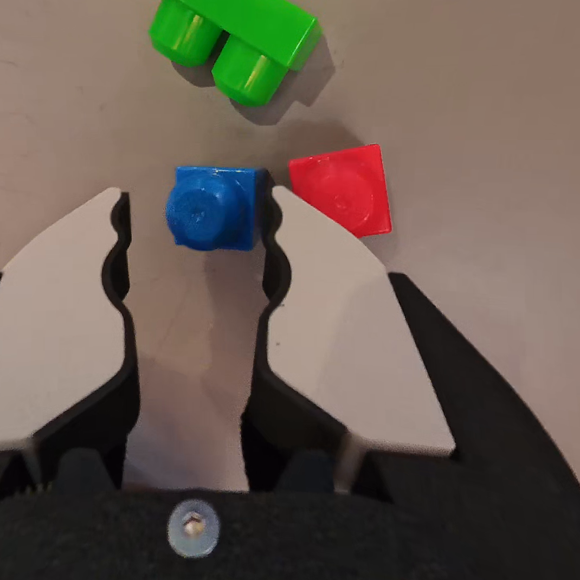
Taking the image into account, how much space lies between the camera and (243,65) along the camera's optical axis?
0.505ft

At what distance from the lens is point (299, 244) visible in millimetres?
103

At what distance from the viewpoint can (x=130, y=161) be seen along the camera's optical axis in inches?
7.61

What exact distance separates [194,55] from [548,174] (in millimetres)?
145

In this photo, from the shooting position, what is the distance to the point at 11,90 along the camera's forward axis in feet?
0.604

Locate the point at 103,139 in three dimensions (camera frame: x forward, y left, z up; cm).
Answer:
(19.0, 9.2, 7.4)

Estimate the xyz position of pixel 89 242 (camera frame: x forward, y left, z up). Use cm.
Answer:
(9.3, 4.7, 1.1)

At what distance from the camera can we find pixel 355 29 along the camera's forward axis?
0.567 ft

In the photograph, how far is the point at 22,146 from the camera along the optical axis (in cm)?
19.3

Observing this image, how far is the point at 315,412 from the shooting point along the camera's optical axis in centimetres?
7.1

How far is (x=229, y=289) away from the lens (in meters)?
0.209

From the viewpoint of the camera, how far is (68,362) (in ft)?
0.226

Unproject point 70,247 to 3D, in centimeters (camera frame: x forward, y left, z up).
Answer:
(9.0, 5.0, 1.0)
